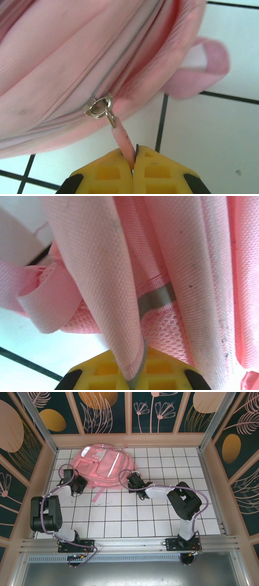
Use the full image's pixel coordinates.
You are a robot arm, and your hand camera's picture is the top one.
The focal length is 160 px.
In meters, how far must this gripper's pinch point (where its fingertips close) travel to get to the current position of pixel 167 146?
0.045

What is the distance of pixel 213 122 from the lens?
131mm

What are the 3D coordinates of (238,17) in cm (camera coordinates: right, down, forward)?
(10.8, -8.1, 15.7)

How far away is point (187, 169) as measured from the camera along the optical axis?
6.6 cm

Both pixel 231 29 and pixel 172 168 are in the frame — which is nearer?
pixel 172 168

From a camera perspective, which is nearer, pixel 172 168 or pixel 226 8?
pixel 172 168

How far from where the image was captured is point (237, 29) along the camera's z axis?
0.504ft

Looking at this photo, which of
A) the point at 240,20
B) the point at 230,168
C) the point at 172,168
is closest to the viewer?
the point at 172,168

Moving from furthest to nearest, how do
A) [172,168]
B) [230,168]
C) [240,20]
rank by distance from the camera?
1. [240,20]
2. [230,168]
3. [172,168]

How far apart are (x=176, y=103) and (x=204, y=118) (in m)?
0.026

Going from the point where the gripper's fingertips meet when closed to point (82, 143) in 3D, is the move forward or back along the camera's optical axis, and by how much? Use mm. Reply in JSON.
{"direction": "forward", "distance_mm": 40}

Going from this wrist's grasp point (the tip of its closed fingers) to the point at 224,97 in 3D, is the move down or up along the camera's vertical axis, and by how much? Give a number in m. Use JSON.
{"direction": "up", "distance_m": 0.036}

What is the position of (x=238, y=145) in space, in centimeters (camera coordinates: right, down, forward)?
(8.6, 3.7, 12.5)

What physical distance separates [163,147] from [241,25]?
0.141m

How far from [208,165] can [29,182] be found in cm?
14.1

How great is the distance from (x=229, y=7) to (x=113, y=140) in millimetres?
173

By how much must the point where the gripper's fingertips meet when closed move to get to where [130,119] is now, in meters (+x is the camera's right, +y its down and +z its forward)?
(-0.001, -0.017, 0.043)

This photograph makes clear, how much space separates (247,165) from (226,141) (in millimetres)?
22

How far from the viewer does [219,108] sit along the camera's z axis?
0.134 meters

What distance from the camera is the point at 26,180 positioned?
0.127 m

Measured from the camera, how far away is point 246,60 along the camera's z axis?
14.4cm

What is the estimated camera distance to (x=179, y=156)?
0.412 ft

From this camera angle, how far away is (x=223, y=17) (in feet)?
0.518

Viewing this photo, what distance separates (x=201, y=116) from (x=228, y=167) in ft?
0.140

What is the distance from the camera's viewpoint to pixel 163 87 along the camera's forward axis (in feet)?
0.461

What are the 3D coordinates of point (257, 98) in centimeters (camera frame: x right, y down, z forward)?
(10.9, 0.0, 13.4)
